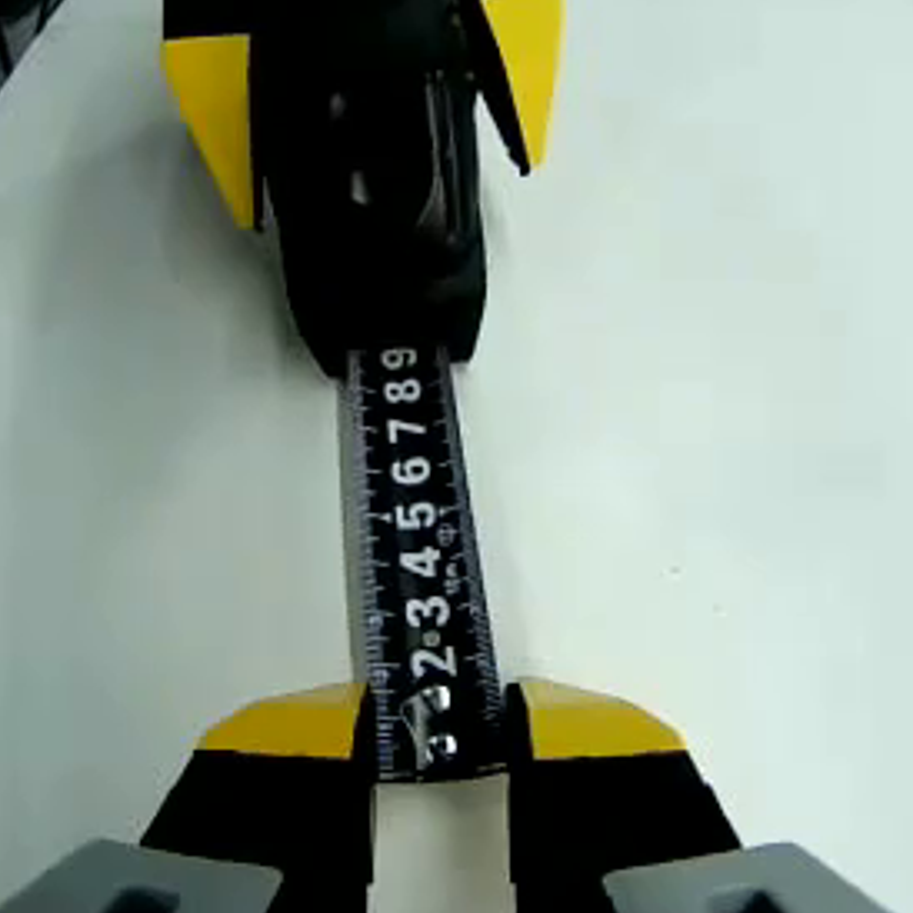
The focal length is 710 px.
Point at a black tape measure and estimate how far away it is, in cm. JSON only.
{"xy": [411, 544], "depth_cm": 13.4}
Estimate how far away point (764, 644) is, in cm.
12.4
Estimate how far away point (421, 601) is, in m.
0.128
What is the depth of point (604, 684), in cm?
12.4
